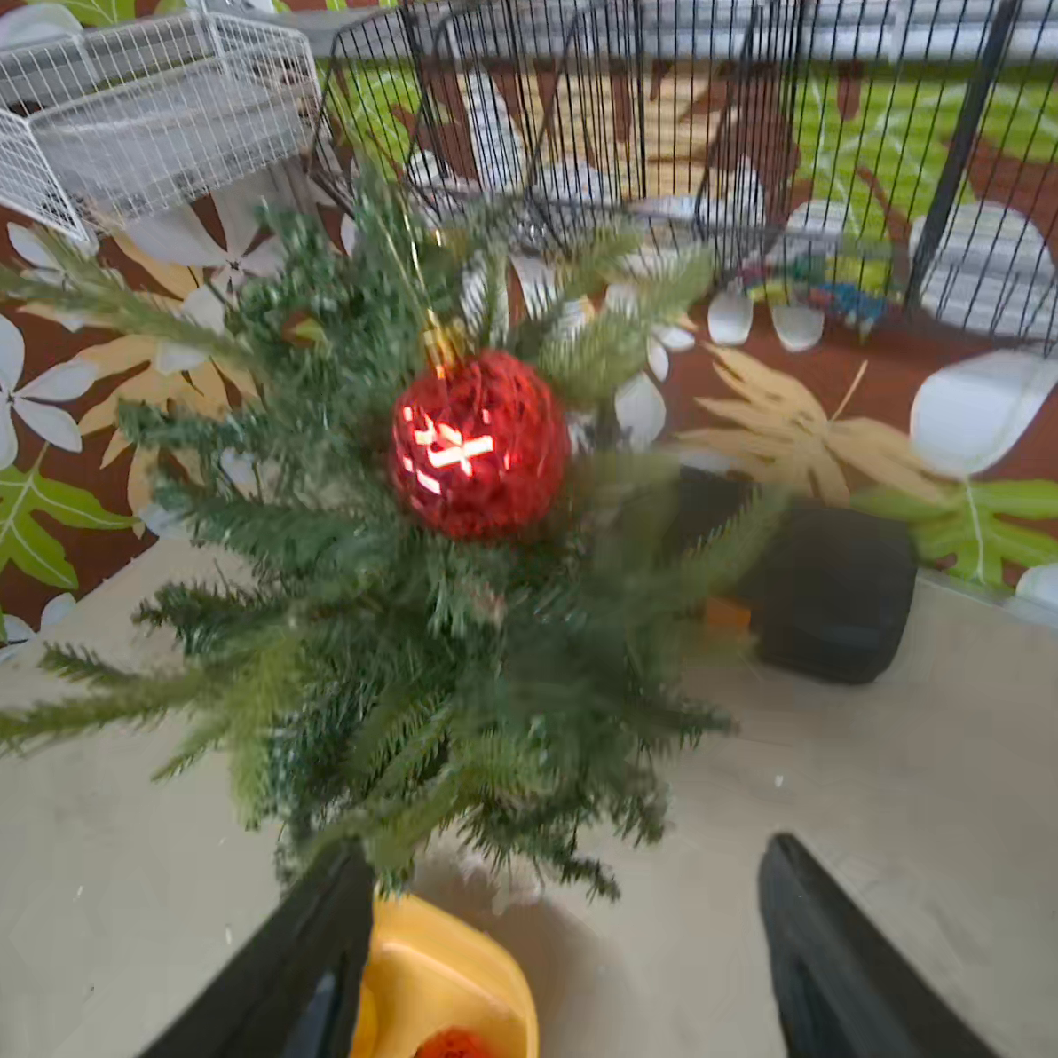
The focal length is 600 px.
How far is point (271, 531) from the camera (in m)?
0.246
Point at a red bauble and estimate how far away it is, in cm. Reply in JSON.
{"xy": [480, 423], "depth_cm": 16.7}
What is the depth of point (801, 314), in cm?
50.2
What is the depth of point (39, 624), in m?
0.672
